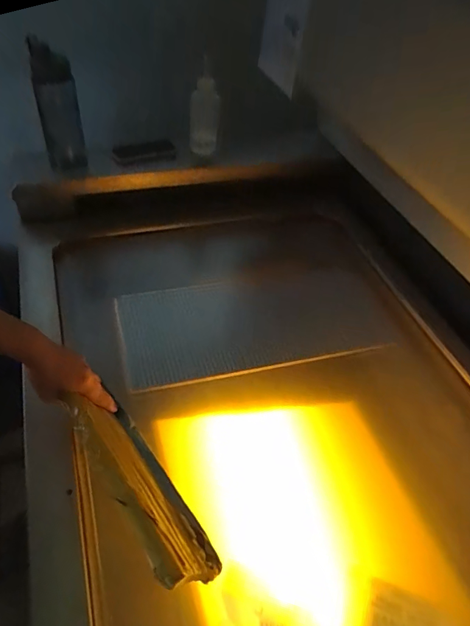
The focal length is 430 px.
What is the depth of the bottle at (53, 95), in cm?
97.0
